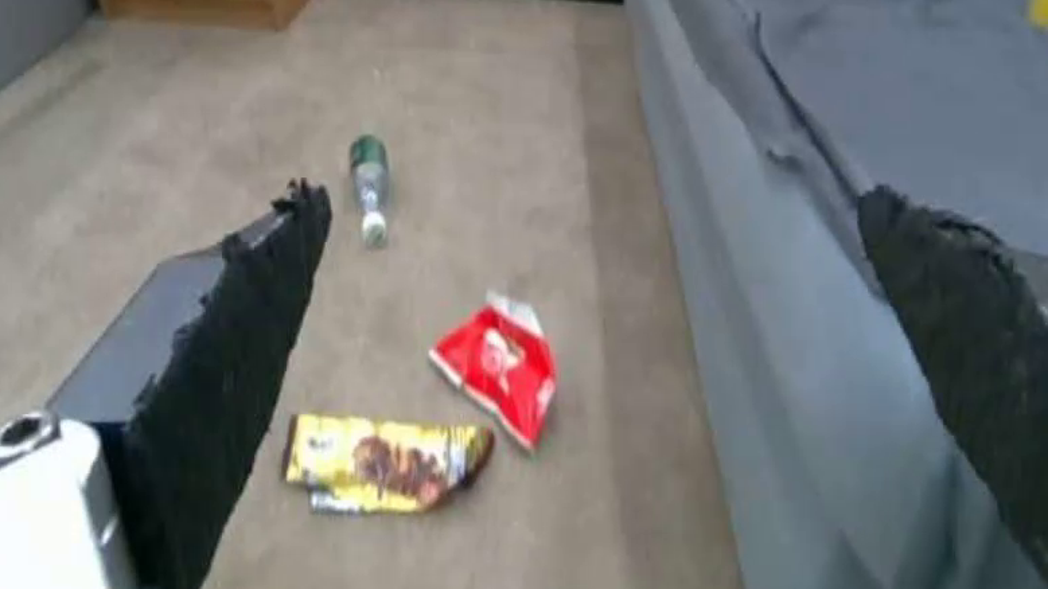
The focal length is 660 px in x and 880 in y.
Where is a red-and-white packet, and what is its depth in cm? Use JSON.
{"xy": [498, 359], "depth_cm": 72.9}
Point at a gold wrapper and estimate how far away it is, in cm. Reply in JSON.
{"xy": [358, 463], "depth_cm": 64.9}
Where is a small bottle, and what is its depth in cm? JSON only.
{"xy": [367, 158], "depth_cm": 97.6}
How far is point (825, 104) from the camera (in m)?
0.532
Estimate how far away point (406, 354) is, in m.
0.782
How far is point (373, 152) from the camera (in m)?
0.984
